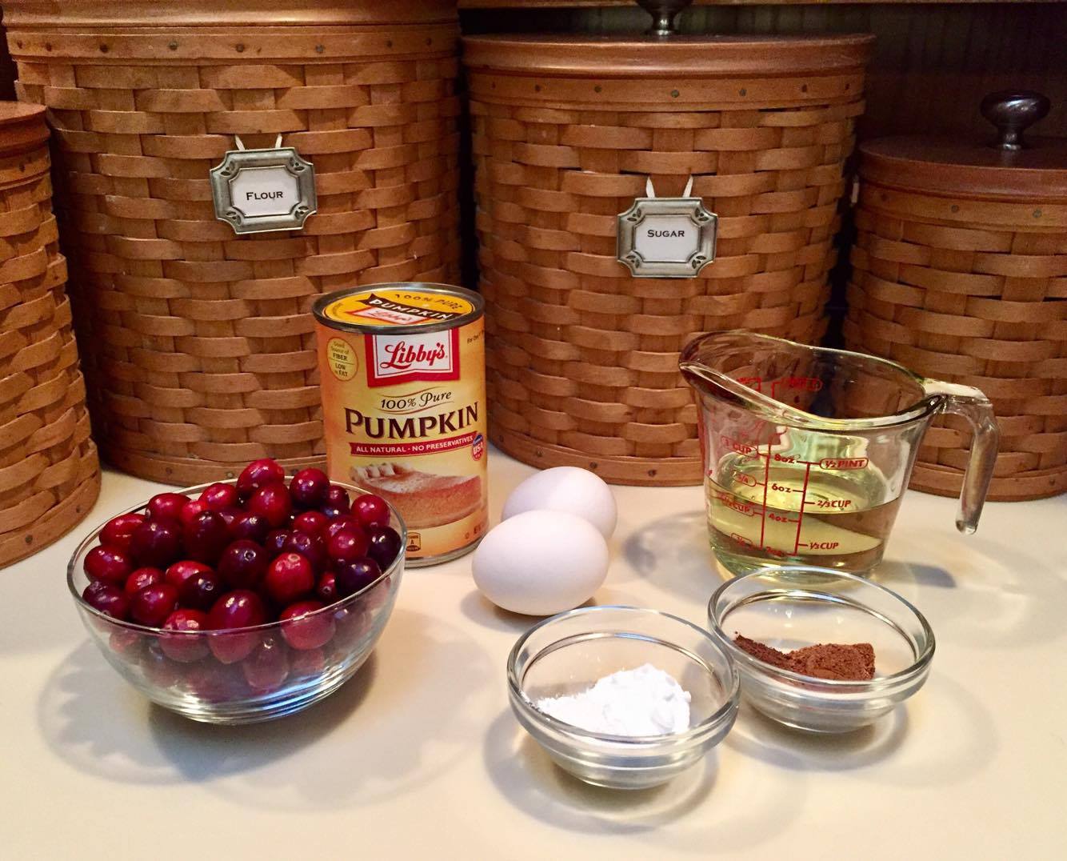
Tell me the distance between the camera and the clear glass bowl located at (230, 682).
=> 24.1 inches or so.
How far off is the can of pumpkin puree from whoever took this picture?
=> I'd estimate 28.3 inches.
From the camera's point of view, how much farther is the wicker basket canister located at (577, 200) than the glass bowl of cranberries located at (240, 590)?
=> The wicker basket canister located at (577, 200) sits 6.8 inches further back.
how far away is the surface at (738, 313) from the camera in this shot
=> Roughly 31.6 inches from the viewpoint.
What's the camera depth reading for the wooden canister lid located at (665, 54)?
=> Around 29.2 inches.
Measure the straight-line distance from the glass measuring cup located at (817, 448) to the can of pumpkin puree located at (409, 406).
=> I'd say 7.6 inches.
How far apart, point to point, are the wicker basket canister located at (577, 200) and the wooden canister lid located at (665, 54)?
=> Somewhere around 3.4 inches.
